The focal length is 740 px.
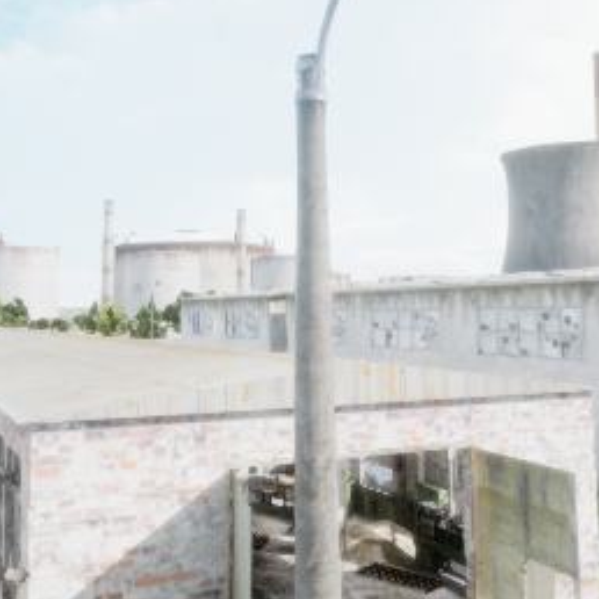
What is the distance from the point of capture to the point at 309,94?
6.46 m

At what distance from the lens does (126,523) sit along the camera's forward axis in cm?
1240

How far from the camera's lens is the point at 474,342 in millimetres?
35061

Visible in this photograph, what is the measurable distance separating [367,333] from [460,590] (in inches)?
931

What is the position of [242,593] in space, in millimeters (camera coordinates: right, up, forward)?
(-936, -4437, 11588)

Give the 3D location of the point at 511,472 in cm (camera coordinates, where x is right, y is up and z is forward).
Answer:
(395, -328, 1511)

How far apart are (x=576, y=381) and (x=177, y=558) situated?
21.7 m

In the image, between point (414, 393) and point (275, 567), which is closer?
point (414, 393)

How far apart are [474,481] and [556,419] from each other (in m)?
2.69

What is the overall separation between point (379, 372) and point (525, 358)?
19410 mm

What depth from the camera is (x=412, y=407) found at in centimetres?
1546

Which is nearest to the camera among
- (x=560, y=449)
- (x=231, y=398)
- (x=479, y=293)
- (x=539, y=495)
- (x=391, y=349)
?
(x=231, y=398)

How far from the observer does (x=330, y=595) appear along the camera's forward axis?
20.9ft

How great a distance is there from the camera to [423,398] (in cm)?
1529

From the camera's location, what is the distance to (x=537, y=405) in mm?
17178

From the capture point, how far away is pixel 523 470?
1483 cm

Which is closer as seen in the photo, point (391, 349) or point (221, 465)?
point (221, 465)

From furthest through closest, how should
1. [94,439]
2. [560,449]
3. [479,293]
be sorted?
[479,293] > [560,449] > [94,439]

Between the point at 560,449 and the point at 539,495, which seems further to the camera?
the point at 560,449

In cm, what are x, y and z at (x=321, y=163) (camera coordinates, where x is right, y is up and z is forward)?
(16, 119, 650)

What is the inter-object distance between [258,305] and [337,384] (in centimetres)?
3920

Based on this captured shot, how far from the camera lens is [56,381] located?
16.1m

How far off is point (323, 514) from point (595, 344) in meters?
25.7
